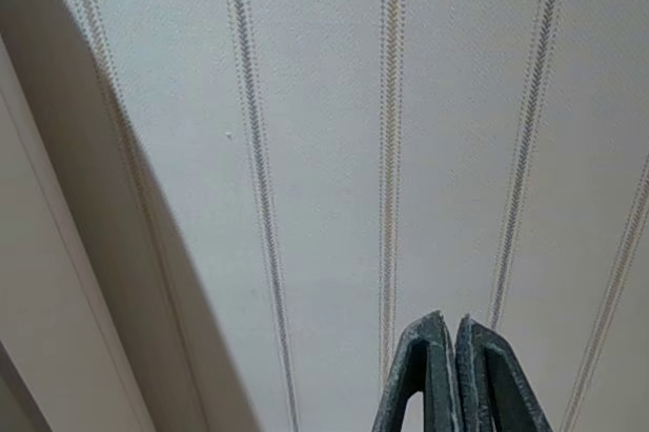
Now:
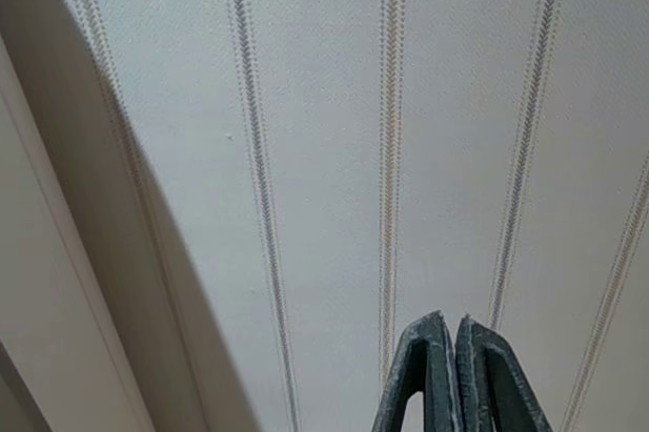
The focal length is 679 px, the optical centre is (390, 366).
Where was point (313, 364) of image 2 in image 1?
[314, 363]
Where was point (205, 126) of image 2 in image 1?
[205, 125]
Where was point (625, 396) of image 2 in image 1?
[625, 396]
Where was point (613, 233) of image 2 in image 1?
[614, 233]
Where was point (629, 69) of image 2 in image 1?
[630, 68]
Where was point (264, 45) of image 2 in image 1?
[264, 44]
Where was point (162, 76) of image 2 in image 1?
[162, 75]
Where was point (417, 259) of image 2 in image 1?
[417, 258]
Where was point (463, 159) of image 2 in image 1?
[463, 158]
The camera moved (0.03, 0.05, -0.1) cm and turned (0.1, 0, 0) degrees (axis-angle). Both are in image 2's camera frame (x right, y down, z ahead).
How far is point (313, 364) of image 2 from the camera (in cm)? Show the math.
Match in image 1: (314, 363)
Lens distortion: small
With the camera's turn undone = (314, 363) rotated by (-0.1, 0, 0) degrees = (314, 364)
Shift in x = 314 - 313 = 1 px, too small to triangulate
Depth ≈ 79.9 cm
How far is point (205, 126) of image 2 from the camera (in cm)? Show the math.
Match in image 1: (205, 125)
Lens distortion: small
With the camera's turn undone = (205, 125) rotated by (-0.1, 0, 0) degrees = (205, 126)
Shift in x = 205 - 205 = 0 px, too small to triangulate
Depth ≈ 58.1 cm
